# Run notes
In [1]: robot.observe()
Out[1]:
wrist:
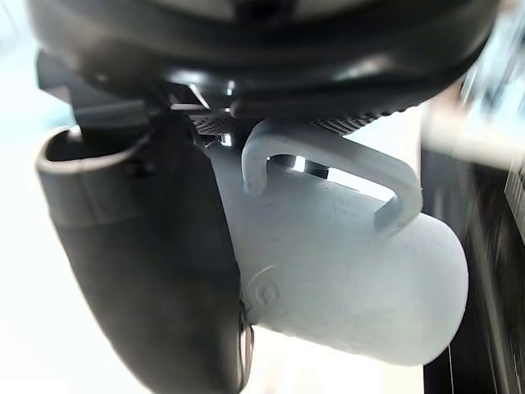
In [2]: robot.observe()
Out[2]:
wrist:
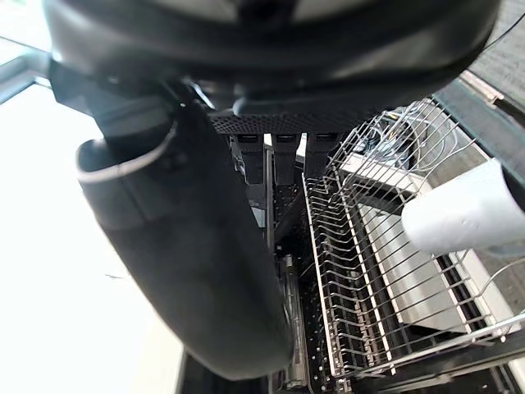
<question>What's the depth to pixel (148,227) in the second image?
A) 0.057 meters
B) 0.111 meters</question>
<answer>A)</answer>
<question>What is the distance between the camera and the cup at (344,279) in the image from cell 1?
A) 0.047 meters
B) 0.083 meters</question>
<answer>B)</answer>
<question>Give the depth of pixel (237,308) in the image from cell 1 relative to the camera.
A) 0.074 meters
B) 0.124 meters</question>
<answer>A)</answer>
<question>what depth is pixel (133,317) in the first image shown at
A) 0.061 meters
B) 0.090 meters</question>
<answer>A)</answer>
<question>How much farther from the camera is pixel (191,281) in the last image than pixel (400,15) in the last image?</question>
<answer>0.023 meters</answer>
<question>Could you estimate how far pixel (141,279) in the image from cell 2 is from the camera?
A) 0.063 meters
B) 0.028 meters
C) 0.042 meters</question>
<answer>A)</answer>
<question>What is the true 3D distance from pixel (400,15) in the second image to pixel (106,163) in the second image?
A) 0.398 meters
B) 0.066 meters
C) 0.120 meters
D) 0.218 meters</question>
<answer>B)</answer>
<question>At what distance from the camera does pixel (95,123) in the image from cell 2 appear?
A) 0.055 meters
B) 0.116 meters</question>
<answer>A)</answer>
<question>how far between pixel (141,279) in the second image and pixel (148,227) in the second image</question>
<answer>0.015 meters</answer>
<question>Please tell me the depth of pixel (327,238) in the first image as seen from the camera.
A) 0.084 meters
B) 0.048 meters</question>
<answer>A)</answer>
